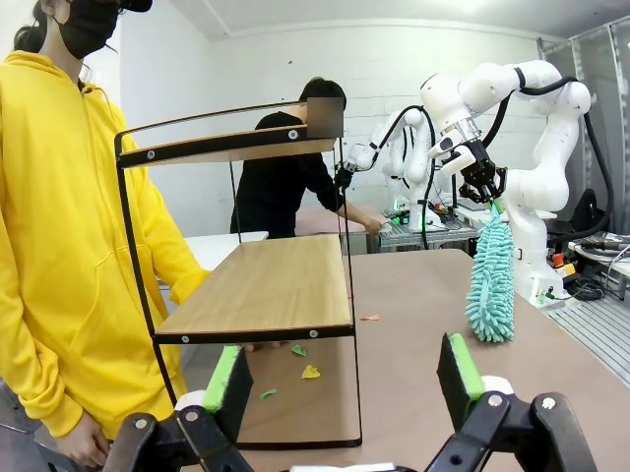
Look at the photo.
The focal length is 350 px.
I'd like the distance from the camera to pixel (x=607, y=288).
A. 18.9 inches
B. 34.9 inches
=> B.
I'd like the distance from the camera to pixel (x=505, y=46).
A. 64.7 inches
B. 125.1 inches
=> B.
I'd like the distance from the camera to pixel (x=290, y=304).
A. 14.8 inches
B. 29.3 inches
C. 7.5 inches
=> A.
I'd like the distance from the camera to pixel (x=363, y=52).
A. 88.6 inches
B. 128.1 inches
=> B.
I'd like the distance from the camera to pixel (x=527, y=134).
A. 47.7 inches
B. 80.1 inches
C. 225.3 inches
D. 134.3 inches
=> D.
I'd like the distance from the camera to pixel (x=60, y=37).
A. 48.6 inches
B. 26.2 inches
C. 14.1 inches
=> C.
